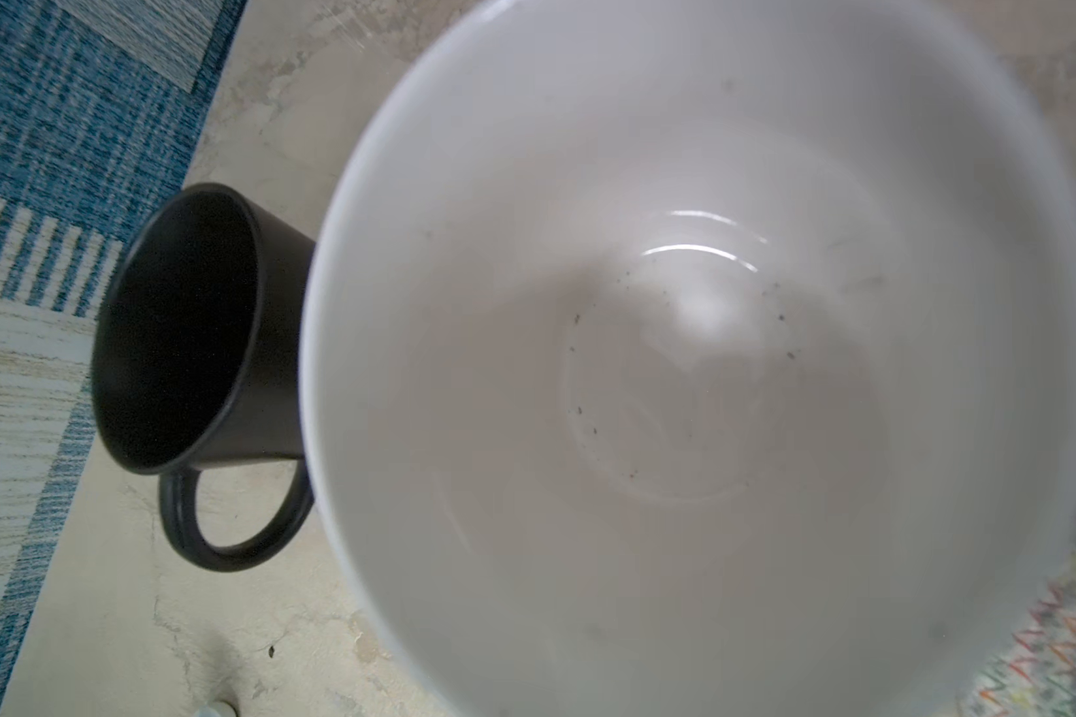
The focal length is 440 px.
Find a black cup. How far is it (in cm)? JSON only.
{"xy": [195, 343], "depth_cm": 17.7}
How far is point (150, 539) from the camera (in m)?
0.305
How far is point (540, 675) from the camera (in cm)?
6.6
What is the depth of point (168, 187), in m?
0.411
